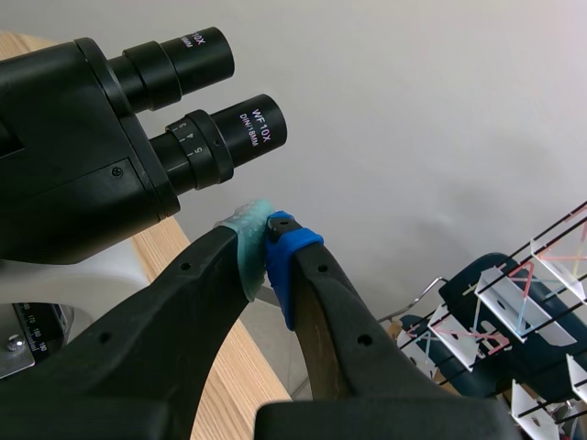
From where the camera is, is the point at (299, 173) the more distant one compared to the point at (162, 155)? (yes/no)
yes
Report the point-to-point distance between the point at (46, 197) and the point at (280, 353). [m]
1.40m
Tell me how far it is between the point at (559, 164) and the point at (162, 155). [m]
1.18m
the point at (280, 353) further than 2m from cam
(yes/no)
no
